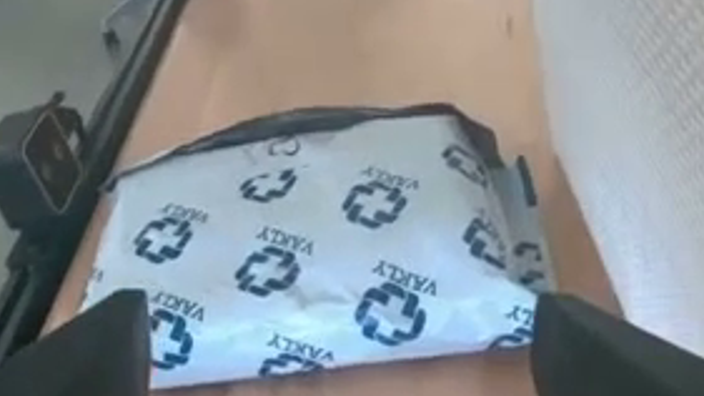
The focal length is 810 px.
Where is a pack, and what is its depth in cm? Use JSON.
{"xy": [324, 256], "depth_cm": 29.5}
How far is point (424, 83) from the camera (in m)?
0.460
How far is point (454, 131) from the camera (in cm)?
33.6
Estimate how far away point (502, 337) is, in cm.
27.4
